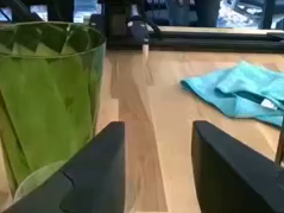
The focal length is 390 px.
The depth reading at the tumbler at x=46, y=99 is 25.8 cm.
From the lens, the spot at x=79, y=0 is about 109.4 cm away.
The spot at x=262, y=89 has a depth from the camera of 58.1 cm.
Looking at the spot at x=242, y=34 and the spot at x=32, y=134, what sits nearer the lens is the spot at x=32, y=134.
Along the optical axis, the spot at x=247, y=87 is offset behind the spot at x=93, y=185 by 50.8 cm.
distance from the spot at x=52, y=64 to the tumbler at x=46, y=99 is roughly 2.5 cm
